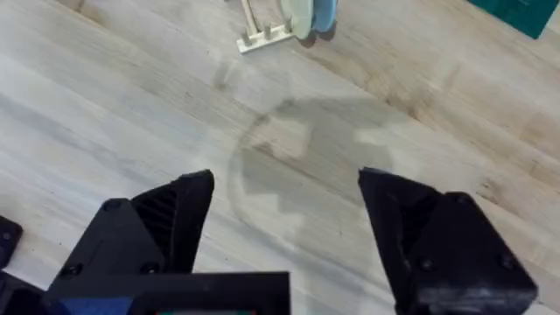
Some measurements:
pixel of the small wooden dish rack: (262, 35)
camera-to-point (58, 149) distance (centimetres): 41.8
